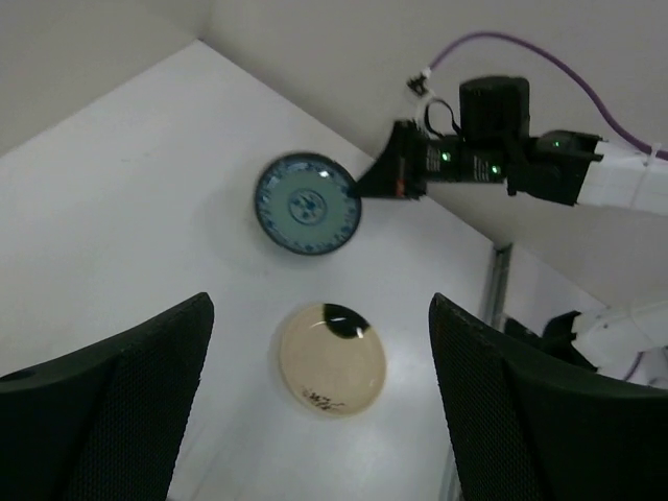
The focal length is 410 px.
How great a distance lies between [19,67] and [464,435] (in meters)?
0.57

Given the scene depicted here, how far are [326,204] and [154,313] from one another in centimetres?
26.0

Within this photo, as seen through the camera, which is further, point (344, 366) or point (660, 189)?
point (344, 366)

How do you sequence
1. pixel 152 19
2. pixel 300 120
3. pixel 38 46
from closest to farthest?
pixel 38 46
pixel 152 19
pixel 300 120

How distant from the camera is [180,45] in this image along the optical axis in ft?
2.35

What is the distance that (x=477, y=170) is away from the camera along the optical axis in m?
0.48

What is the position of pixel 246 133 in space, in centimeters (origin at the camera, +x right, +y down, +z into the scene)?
(-14.8, -20.5, 69.4)

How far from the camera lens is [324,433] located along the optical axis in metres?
0.50

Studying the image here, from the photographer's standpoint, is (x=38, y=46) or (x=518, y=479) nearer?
(x=518, y=479)

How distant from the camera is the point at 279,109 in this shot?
758 millimetres

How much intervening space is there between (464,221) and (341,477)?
53.7cm

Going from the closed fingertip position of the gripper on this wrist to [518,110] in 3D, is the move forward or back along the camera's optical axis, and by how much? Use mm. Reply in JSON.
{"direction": "forward", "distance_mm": 276}

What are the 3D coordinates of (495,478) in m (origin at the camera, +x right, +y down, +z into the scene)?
(0.035, 0.049, 0.088)

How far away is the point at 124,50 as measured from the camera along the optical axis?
0.59 m

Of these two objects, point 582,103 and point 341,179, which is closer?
point 341,179

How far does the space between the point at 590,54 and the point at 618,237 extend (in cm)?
34.6

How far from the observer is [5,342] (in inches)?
16.19

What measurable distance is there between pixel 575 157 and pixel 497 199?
1.280ft

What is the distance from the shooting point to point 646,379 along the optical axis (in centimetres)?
79.5

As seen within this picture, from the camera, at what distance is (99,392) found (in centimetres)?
7.9

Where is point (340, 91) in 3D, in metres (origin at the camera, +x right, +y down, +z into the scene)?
(0.012, -0.302, 0.758)

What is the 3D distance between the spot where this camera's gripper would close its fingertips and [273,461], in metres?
0.38

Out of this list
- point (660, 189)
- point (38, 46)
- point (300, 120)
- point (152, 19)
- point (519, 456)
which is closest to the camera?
point (519, 456)

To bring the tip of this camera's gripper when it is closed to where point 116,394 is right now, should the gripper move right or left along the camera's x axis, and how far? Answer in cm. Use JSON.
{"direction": "left", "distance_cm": 4.0}

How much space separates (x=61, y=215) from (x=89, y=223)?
0.106 feet

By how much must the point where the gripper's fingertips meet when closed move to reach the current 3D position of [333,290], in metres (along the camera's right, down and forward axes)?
(0.005, 0.037, 0.458)

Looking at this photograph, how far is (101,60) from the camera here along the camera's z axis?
1.832 ft
